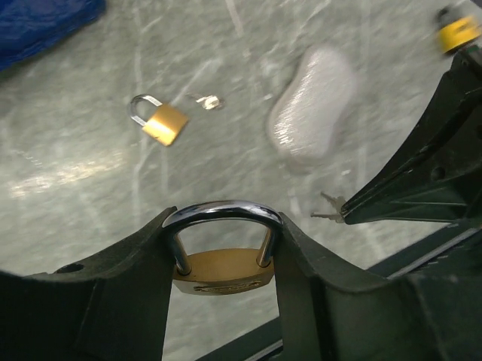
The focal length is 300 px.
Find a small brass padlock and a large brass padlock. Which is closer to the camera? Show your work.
Small brass padlock: at (164, 125), depth ≈ 30.3 cm
Large brass padlock: at (231, 271), depth ≈ 14.6 cm
Compare the depths: 14.6 < 30.3
Closer: large brass padlock
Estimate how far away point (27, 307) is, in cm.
4.4
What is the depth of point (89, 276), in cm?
6.8
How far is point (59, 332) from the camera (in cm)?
5.3
